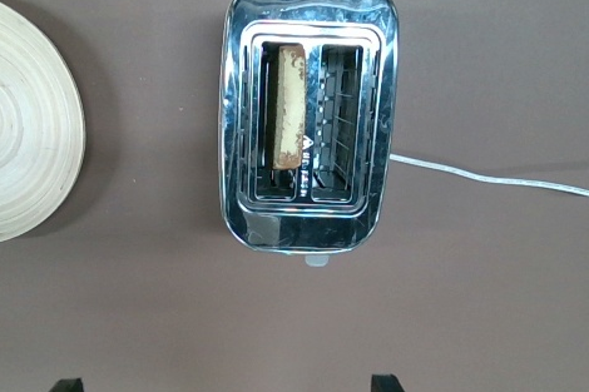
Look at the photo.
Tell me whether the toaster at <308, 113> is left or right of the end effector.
I'd say right.
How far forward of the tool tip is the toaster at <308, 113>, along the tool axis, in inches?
That'd be 11 in.
